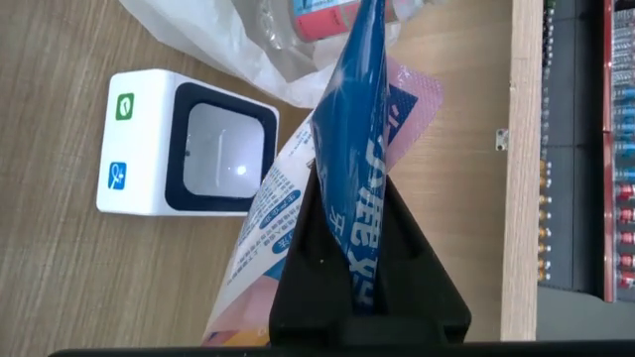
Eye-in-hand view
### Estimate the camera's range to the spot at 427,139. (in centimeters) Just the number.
42.8

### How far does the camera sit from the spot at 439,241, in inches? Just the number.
15.6

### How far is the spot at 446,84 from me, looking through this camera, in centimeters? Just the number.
42.2

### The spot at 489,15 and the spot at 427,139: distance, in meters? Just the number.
0.171

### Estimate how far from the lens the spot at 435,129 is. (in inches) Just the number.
16.7

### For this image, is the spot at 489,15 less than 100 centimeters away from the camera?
Yes

